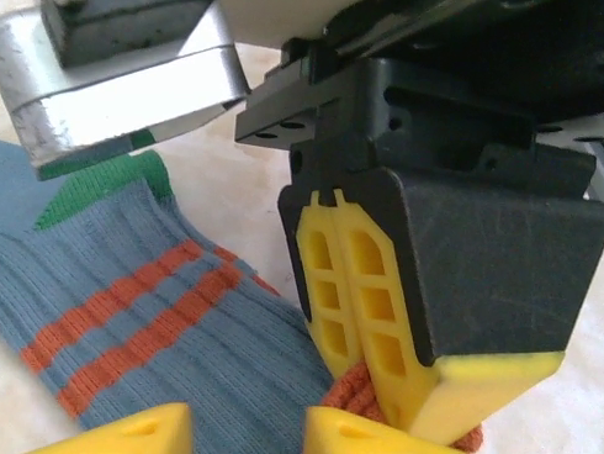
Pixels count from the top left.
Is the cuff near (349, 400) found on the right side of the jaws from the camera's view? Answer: Yes
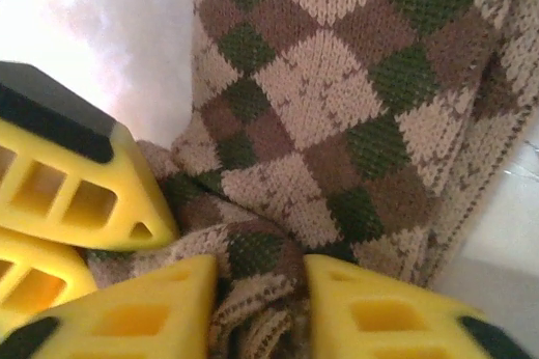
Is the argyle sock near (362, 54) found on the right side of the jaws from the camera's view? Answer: Yes
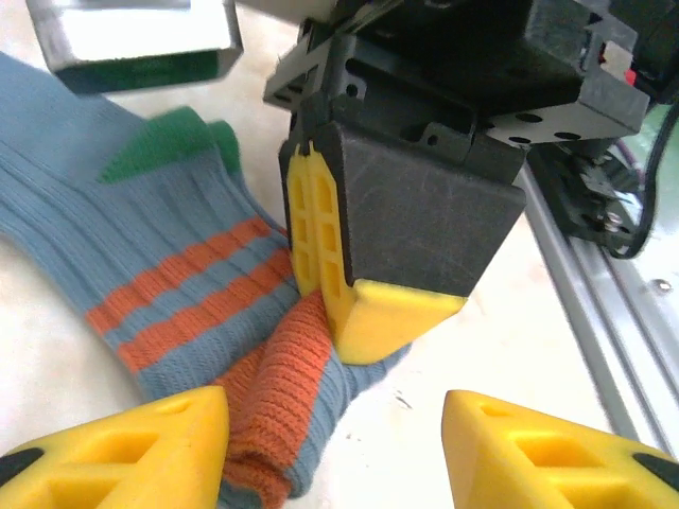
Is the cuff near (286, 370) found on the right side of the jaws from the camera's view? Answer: No
